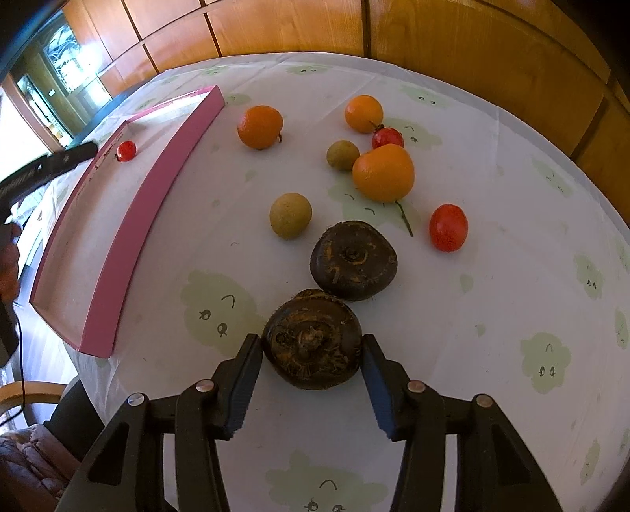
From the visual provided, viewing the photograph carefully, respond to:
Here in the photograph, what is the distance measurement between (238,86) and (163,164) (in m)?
0.19

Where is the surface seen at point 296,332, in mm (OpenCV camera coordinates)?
(-6, 25, 102)

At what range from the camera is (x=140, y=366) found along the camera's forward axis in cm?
12.6

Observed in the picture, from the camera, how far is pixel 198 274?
0.15 m

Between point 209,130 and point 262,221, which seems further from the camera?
point 209,130

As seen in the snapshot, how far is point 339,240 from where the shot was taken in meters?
0.12

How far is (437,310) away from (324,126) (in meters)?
0.18

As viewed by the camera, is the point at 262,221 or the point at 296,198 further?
the point at 262,221

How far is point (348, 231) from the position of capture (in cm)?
12.2

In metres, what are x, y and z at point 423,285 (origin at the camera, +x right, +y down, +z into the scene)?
(0.067, 0.006, 0.131)

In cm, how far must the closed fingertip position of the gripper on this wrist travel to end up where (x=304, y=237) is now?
6.4

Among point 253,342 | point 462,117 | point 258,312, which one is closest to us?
point 253,342

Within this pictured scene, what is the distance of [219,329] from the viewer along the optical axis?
0.436 ft

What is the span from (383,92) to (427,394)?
0.29 m

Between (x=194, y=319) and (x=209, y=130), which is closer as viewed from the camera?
(x=194, y=319)

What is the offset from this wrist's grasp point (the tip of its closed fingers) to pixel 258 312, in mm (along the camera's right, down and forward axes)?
(-31, -15, 6)

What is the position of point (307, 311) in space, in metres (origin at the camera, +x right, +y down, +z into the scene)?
(-0.001, 0.016, 0.106)

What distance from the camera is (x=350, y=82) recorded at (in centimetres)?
22.2

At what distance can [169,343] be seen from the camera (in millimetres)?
131

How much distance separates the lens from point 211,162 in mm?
187

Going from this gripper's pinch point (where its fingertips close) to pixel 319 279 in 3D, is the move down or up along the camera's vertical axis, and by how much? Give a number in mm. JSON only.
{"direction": "up", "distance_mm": 35}

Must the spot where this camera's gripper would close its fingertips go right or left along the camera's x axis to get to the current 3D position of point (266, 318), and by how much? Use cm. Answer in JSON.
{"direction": "left", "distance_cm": 2.6}

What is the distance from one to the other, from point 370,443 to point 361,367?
0.05 meters

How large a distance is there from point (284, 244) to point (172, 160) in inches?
5.35

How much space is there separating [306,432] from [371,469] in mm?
43

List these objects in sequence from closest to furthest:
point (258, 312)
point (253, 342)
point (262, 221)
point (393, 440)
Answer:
point (393, 440), point (253, 342), point (258, 312), point (262, 221)

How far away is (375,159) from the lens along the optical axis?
0.13 m
